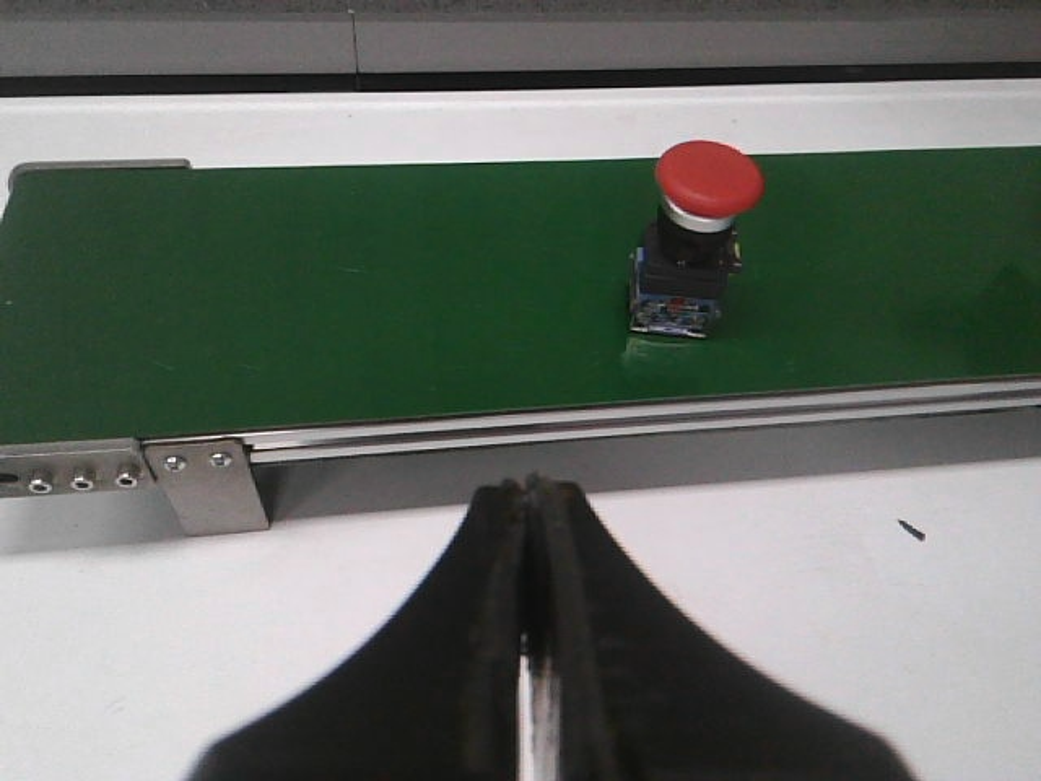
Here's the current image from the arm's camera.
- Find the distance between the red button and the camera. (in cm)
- 28.6 centimetres
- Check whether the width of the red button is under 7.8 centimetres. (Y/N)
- Y
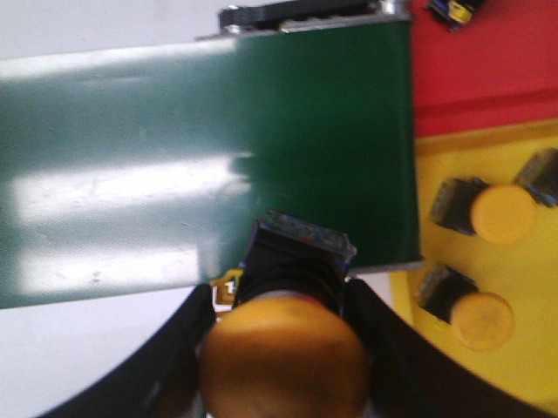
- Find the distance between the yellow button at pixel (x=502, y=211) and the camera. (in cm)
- 25.5 centimetres
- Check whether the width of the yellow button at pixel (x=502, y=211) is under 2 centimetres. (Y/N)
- N
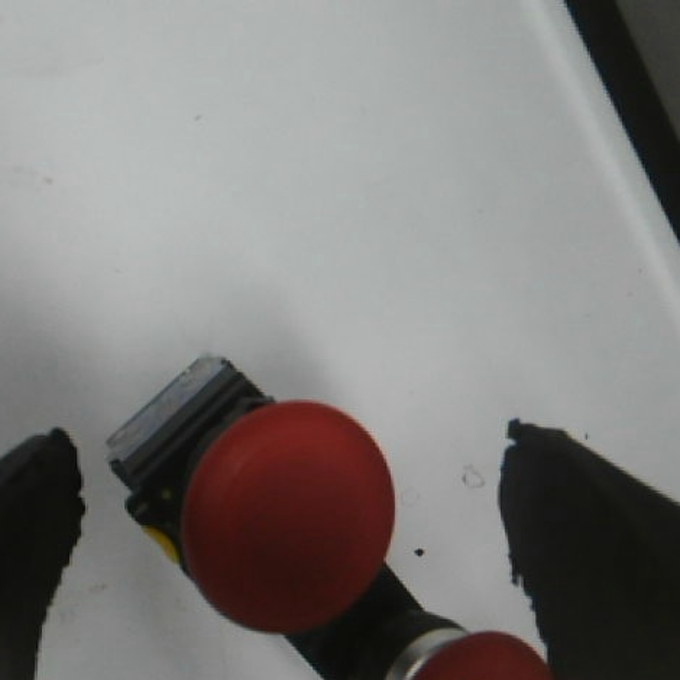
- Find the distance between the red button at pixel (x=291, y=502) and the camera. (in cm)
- 12.0 centimetres
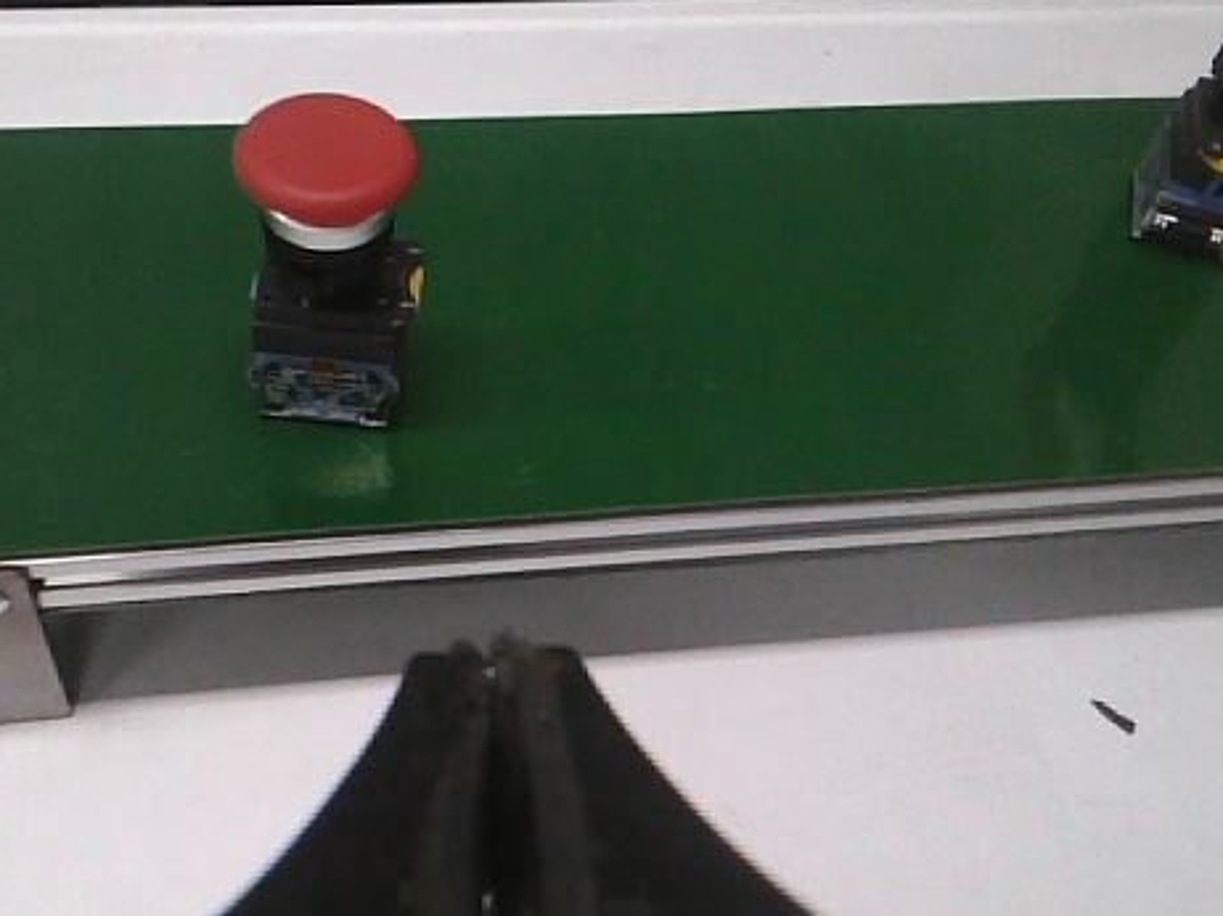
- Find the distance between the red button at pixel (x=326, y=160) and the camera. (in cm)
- 26.4 centimetres
